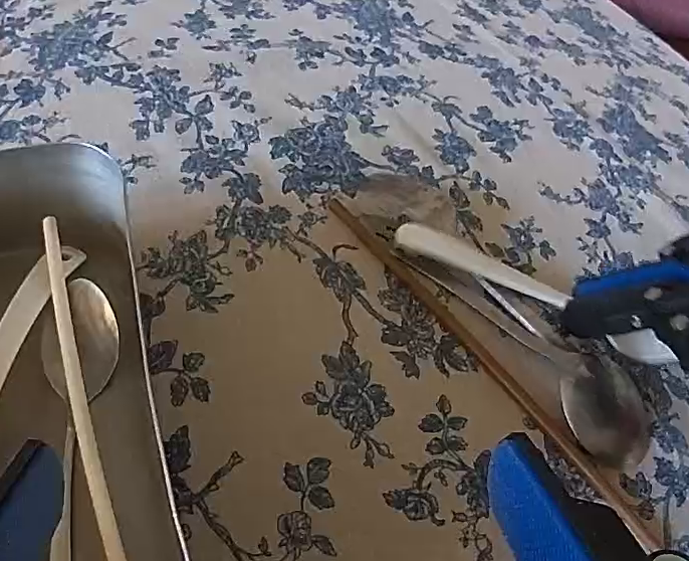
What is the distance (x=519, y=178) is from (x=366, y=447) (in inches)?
7.47

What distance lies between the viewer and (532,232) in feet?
0.99

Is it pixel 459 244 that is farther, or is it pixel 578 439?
pixel 459 244

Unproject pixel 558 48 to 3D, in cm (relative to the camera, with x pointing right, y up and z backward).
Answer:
(18.2, 19.0, -46.8)

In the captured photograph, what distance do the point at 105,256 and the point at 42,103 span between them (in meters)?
0.14

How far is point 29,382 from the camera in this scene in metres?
0.20

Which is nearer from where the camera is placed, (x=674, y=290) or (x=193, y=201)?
(x=674, y=290)

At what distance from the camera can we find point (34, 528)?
0.09 meters

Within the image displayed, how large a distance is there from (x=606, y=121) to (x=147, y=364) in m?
0.34

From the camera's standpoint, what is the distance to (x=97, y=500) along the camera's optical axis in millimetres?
166

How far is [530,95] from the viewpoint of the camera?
1.315ft

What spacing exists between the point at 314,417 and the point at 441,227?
0.395 feet

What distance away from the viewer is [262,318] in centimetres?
24.1

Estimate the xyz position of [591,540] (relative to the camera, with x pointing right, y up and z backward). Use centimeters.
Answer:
(3.9, -4.0, -8.4)

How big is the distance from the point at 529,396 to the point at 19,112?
1.007ft

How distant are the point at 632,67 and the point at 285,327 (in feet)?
1.35

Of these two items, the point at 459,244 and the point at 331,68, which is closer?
the point at 459,244

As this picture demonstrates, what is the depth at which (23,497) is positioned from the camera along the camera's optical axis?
91mm

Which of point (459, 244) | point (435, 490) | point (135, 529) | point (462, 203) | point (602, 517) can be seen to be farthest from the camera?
point (462, 203)

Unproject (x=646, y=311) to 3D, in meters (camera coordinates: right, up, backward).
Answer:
(0.116, -0.012, -0.217)

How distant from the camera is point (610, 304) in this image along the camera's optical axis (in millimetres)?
236

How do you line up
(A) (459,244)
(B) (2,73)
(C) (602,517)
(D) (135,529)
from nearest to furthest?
1. (C) (602,517)
2. (D) (135,529)
3. (A) (459,244)
4. (B) (2,73)

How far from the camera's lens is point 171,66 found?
356mm
